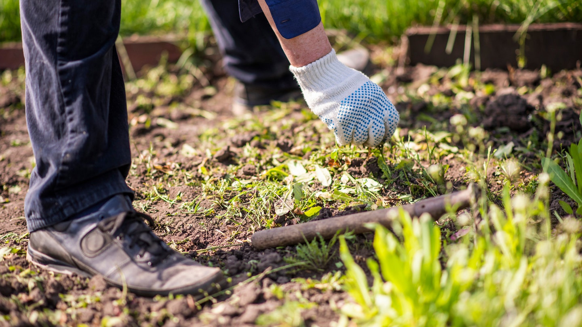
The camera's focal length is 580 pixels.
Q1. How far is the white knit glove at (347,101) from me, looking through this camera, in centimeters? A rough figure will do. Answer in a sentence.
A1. Measured from the camera, the white knit glove at (347,101) is 88 cm away.

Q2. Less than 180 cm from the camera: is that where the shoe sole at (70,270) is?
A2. Yep.

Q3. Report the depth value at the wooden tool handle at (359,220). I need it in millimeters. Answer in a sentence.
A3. The range from the camera to the wooden tool handle at (359,220) is 785 mm.

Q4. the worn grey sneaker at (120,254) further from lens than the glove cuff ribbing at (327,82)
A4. Nope.

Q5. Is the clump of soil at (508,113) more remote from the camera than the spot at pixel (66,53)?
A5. Yep.

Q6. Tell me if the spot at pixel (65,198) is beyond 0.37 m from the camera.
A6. Yep.

